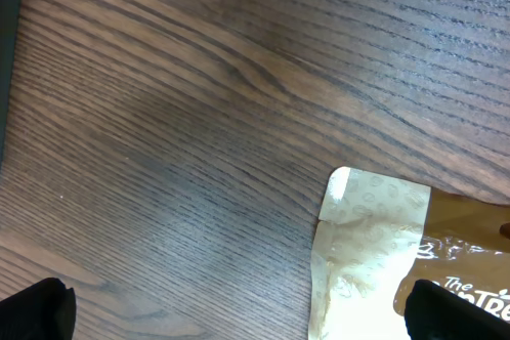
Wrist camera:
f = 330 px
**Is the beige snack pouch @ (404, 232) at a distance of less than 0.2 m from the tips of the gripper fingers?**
yes

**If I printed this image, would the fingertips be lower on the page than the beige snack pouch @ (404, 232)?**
yes

